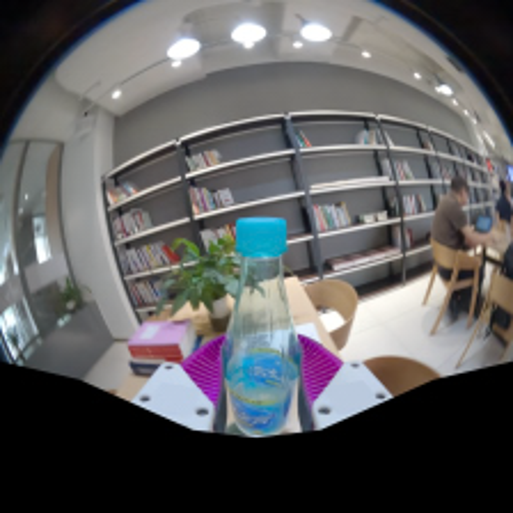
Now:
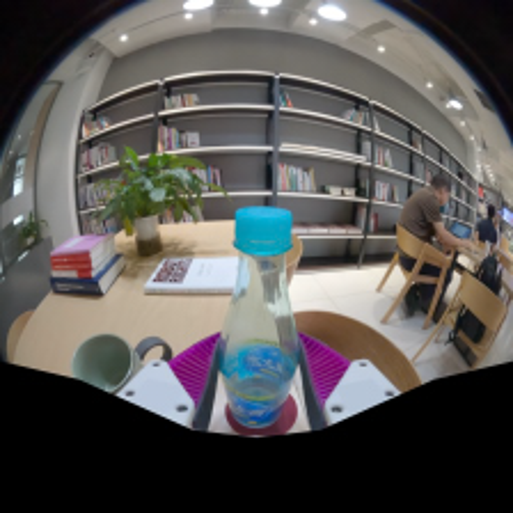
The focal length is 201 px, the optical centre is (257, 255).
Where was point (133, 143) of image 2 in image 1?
[167, 206]
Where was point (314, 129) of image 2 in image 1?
[336, 161]
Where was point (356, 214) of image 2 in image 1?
[391, 234]
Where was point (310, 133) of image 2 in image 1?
[333, 167]
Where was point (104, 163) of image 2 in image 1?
[141, 230]
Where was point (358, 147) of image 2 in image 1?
[379, 168]
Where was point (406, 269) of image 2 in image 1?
[445, 278]
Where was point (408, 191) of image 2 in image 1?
[432, 195]
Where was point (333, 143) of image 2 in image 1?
[355, 170]
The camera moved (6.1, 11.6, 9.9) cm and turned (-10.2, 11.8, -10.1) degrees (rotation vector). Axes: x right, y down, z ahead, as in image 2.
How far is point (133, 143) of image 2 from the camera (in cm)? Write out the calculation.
In image 1: (167, 206)
Lens distortion: too large to triangulate
Depth by eye ≈ 154.5 cm
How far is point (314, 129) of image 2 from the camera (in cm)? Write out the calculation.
In image 1: (336, 161)
Lens distortion: too large to triangulate
Depth by eye ≈ 175.3 cm
